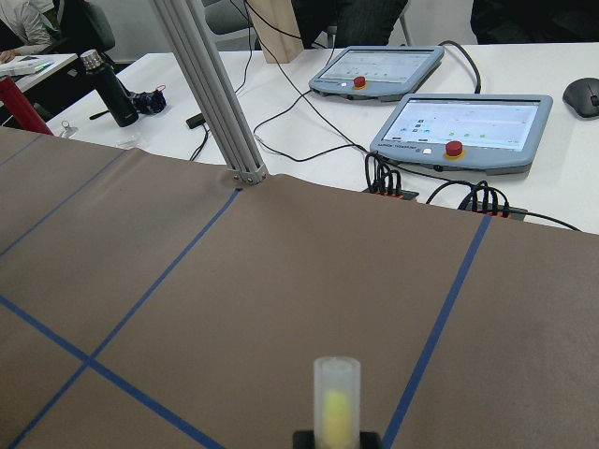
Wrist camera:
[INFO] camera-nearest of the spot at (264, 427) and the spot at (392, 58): The spot at (264, 427)
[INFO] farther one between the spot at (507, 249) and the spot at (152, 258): The spot at (152, 258)
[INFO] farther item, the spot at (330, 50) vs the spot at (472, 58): The spot at (330, 50)
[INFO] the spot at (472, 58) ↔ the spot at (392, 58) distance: 193 mm
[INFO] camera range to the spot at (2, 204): 985 mm
